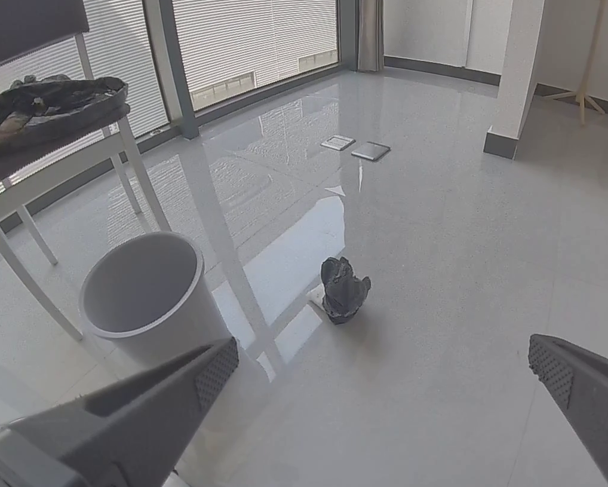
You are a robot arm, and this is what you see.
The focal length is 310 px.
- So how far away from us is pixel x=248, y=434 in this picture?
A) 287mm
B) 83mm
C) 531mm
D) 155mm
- C
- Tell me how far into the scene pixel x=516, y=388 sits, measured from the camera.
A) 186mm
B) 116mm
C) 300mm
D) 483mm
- D
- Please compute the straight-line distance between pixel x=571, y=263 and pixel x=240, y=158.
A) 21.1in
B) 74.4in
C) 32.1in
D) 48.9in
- D
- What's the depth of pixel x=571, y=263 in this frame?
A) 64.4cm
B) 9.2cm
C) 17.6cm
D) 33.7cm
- A
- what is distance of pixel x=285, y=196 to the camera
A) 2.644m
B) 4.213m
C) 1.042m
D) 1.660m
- C
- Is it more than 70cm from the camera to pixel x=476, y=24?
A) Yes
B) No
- A
